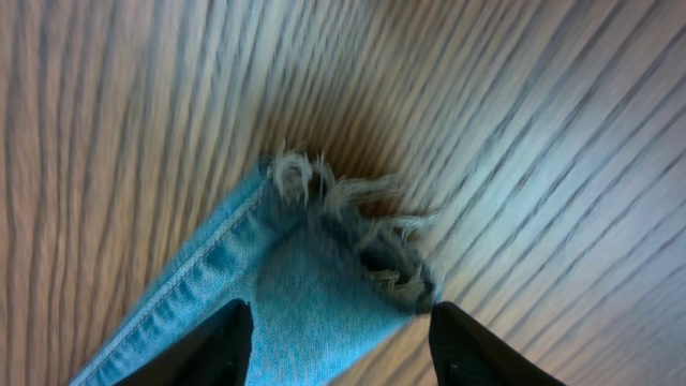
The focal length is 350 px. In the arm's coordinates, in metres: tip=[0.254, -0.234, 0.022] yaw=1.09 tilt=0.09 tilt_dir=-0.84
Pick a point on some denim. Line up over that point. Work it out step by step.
Denim: pixel (284, 252)
Spot straight below the gripper: (341, 269)
Gap right in the picture ≈ -0.018 m
Gap up in the picture ≈ 0.006 m
Picture right, in the arm's axes = (cos(yaw), sin(yaw)) = (cos(1.09), sin(1.09)) = (0.462, 0.887)
Picture up, in the arm's axes = (-sin(yaw), cos(yaw)) = (-0.887, 0.462)
Move = gap right × picture right + gap up × picture up = -0.018 × (0.462, 0.887) + 0.006 × (-0.887, 0.462) = (-0.014, -0.013) m
New position = tip + move = (0.254, -0.234) + (-0.014, -0.013) = (0.240, -0.247) m
Length of the move = √((-0.014)² + (-0.013)²) = 0.019 m
Lined up already (within 0.02 m)? 0.019 < 0.02, so yes
